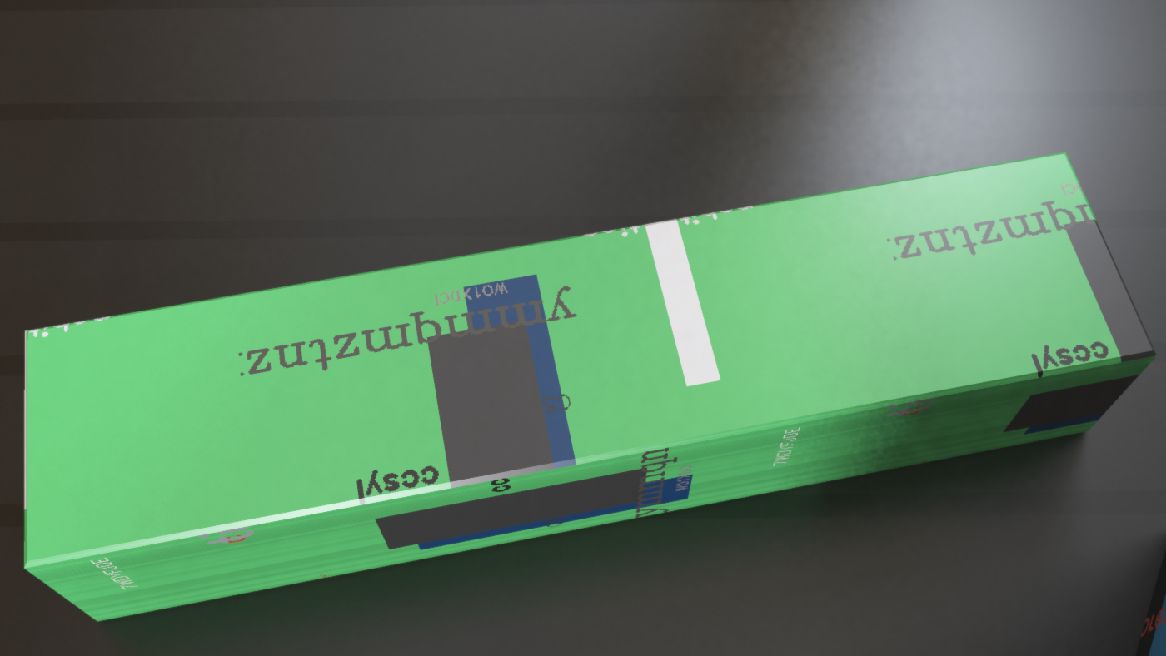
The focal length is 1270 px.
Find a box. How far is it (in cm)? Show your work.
Pixel: (566, 385)
Opposite edges: (24, 482), (1128, 292)
Size in pixels = sqrt((1128 - 24)^2 + (482 - 292)^2) = 1120 px
Real size ≈ 19.5 cm
Distance = focal length * real size / size in pixels = 1270 * 19.5 / 1120 = 22.1 cm
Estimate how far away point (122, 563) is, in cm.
21.4
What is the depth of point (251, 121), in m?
0.291
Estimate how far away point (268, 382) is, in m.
0.221
